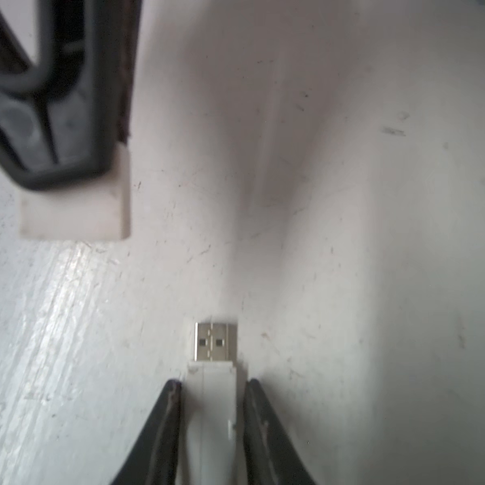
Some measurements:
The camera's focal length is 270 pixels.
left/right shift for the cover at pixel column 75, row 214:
left by 2.3 cm
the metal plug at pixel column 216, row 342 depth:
10.0 cm
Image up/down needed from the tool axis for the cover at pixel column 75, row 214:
up
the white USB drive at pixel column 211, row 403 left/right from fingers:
left by 0.1 cm
